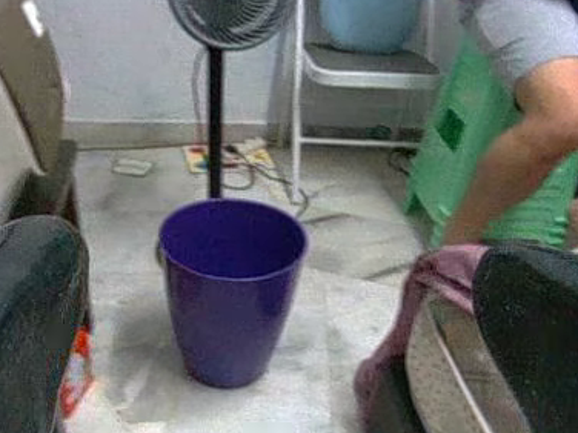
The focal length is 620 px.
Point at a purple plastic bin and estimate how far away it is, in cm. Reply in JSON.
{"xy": [220, 306], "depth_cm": 99.6}
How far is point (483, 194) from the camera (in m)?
1.219
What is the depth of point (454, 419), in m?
0.760
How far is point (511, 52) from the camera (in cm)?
114.3
